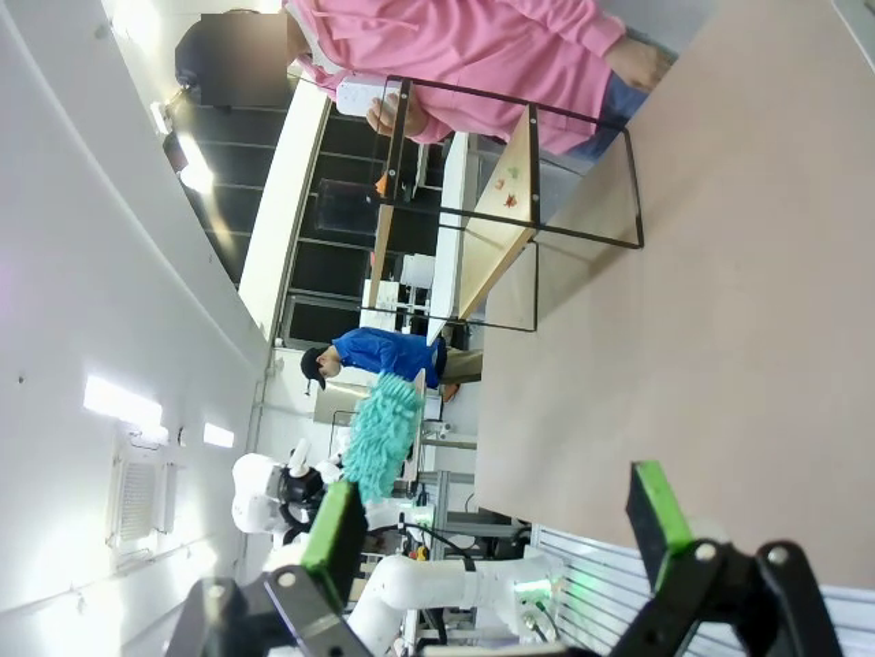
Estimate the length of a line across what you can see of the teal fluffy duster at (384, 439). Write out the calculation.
Actual size ≈ 9.4 cm
Edge pixels: (352, 429), (409, 448)
Size in pixels = √((409 - 352)² + (448 - 429)²) = 60 px
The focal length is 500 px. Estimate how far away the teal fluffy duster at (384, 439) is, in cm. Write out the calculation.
Depth = focal length × actual size / size in pixels = 500 × 9.4 / 60 = 78.3 cm
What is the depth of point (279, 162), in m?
4.411
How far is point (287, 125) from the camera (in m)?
4.416
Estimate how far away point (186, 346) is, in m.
3.333
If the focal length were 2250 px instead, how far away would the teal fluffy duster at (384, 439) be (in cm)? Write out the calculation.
Depth = focal length × actual size / size in pixels = 2250 × 9.4 / 60 = 352.5 cm
